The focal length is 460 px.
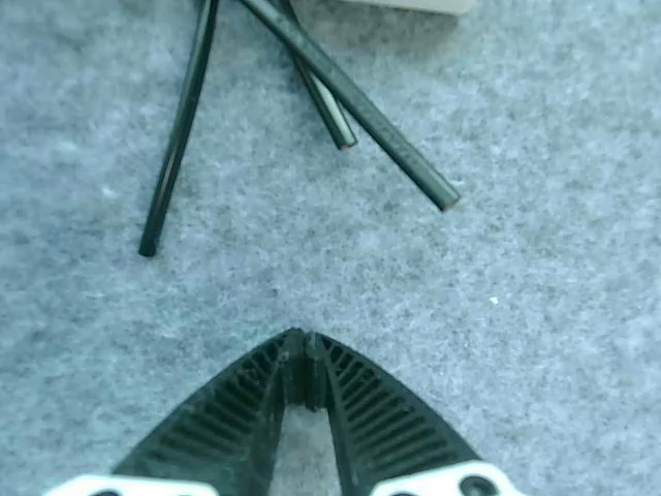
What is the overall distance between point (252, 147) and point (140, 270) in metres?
0.04

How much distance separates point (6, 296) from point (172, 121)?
5.9 centimetres

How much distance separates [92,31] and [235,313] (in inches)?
3.07

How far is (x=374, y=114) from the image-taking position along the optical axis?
102mm

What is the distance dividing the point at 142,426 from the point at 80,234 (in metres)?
0.05

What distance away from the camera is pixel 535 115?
12.8 centimetres

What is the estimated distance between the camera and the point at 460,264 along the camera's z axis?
0.13 m

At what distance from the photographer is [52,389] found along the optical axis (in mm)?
116

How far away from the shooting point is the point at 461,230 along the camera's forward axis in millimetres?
126

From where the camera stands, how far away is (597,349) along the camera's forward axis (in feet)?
0.43

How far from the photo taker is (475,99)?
0.13m

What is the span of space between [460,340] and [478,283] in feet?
0.05

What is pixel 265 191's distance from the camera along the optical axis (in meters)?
0.12

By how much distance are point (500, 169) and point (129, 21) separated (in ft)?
0.34

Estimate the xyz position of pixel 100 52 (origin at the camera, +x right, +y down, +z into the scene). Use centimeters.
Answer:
(-5.9, -4.8, 11.5)

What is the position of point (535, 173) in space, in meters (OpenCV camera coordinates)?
(0.053, -0.021, 0.128)

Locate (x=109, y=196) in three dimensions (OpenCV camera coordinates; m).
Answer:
(-0.058, -0.013, 0.116)

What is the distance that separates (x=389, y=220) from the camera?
12.4 centimetres
